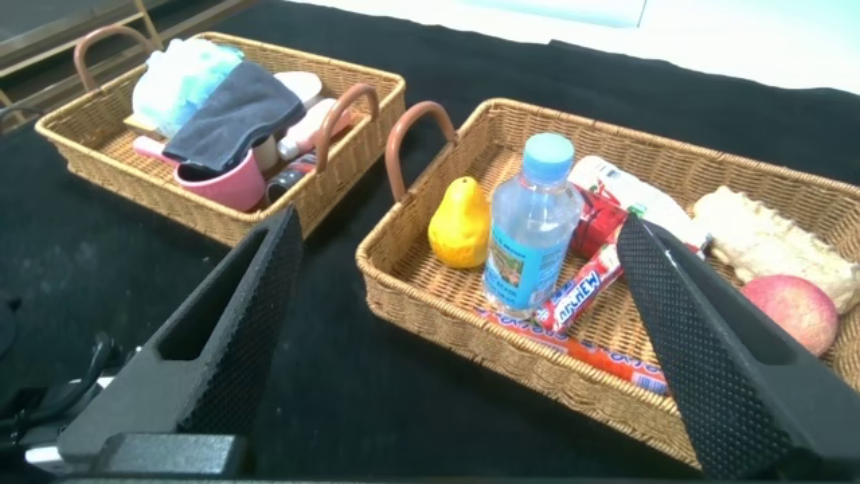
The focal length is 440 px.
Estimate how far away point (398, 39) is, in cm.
82.0
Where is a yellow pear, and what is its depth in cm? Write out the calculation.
Location: (458, 230)
Edge pixels: (459, 178), (459, 268)
Span in pixels = 268 - 178 = 90 px
Real span ≈ 8.6 cm
Distance from the camera = focal length · real span / span in pixels = 440 · 8.6 / 90 = 42.0 cm
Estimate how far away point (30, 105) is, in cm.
164.7
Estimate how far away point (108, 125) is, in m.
0.63
